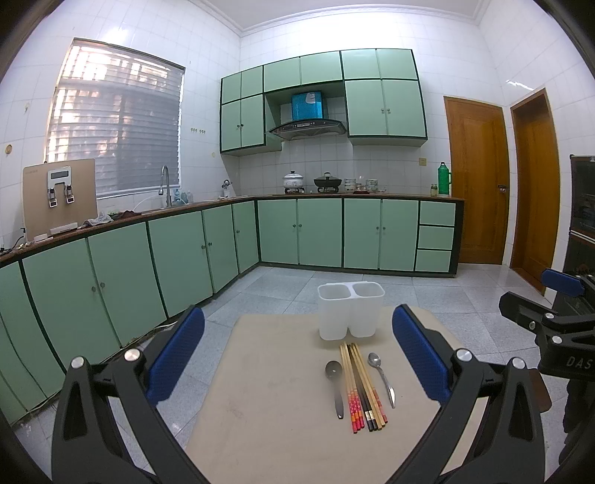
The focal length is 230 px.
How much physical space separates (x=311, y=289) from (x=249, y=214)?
3.352ft

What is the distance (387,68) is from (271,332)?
250.4 centimetres

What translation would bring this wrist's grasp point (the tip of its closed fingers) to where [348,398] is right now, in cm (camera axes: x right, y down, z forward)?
(8.9, 24.3, 20.7)

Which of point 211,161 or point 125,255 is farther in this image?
point 211,161

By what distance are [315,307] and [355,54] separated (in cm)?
251.0

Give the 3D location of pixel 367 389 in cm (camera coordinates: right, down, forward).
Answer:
(12.7, 27.0, 34.6)

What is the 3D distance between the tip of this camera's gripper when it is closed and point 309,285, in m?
1.97

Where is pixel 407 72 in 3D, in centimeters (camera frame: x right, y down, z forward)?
(109.9, -172.7, 162.9)

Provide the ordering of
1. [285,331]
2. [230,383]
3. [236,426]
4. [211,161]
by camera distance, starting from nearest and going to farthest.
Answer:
[236,426] < [230,383] < [285,331] < [211,161]

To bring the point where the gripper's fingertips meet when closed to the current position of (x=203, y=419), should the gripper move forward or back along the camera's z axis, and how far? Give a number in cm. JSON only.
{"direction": "forward", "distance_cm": 15.1}

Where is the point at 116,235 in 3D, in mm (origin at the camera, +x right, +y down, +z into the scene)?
(-1021, -45, 975)

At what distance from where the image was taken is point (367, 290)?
0.54 metres

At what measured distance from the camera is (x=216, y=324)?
144.4 cm

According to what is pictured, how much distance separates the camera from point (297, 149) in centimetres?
270.2

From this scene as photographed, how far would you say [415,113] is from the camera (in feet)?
5.73

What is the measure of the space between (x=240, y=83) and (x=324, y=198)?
1803 mm

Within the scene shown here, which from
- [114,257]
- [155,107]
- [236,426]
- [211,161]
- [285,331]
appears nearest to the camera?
[236,426]

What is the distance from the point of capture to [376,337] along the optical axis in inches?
20.08

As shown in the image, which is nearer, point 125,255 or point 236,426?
point 236,426

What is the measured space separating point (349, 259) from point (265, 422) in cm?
205.4

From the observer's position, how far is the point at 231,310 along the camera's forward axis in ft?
5.37

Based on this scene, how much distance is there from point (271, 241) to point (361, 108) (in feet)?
5.62

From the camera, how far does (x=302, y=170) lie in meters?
2.75

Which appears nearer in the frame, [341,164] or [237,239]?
[237,239]

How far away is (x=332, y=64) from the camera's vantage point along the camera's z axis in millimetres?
1856

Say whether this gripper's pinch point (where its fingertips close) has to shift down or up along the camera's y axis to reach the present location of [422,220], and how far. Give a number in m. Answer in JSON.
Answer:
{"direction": "up", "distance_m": 0.252}

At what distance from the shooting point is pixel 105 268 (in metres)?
0.91
